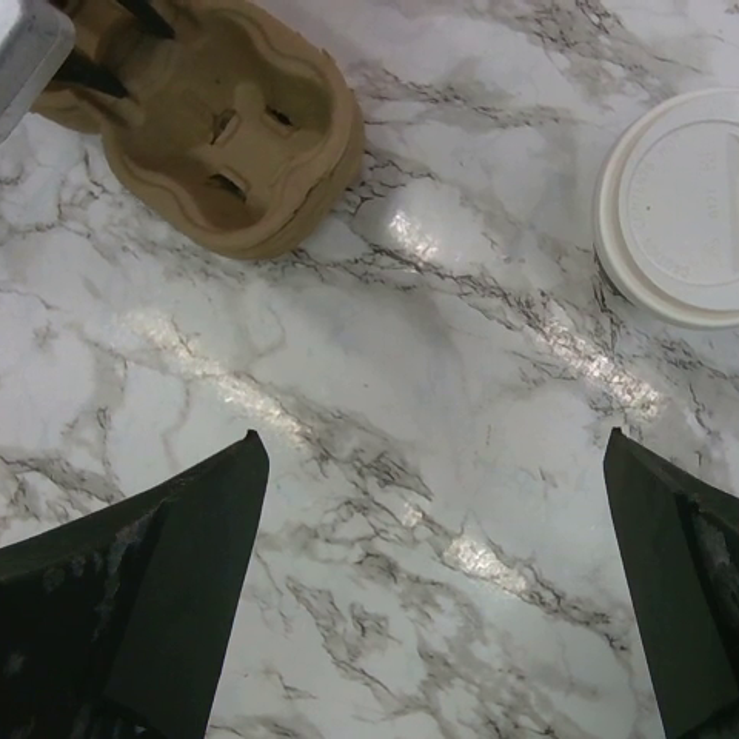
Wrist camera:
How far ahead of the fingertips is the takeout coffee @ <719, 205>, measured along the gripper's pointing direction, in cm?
About 10.4 cm.
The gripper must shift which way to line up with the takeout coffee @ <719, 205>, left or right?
Right.
